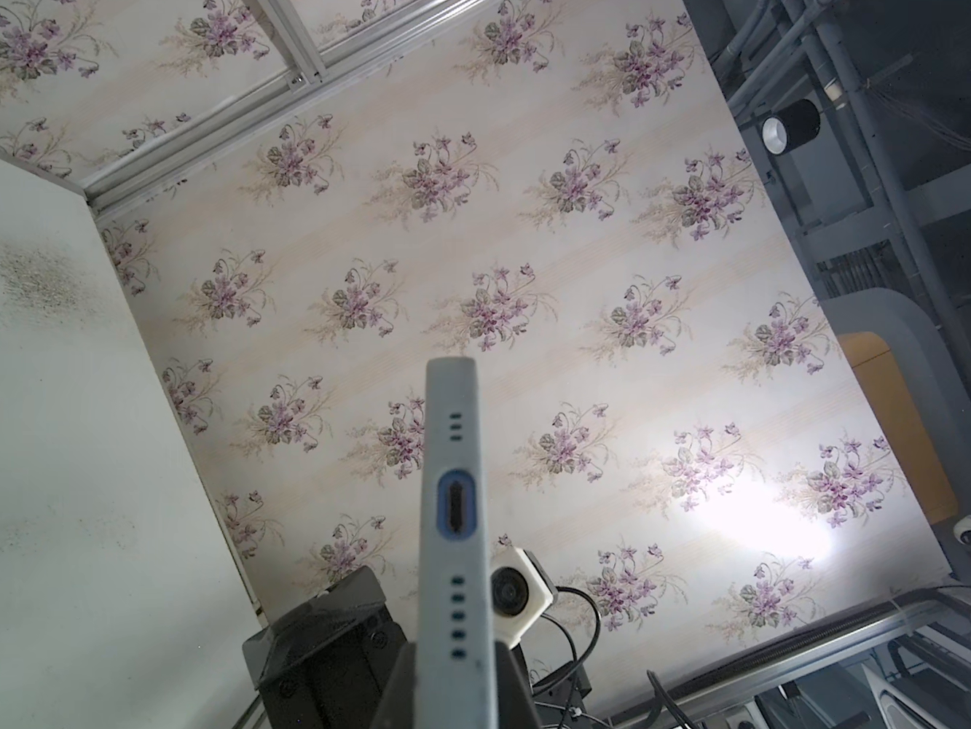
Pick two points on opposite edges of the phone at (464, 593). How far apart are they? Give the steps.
True span ≈ 1.0 cm
Endpoints: (419, 593), (489, 593)
Span in pixels = 489 - 419 = 70 px
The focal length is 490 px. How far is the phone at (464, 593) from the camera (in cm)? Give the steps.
Depth = focal length · true span / span in pixels = 490 · 1.0 / 70 = 7.0 cm
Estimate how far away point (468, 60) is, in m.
0.763
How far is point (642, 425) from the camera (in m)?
0.762
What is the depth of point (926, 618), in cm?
69.2
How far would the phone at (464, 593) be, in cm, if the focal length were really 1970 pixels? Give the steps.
Depth = focal length · true span / span in pixels = 1970 · 1.0 / 70 = 28.1 cm
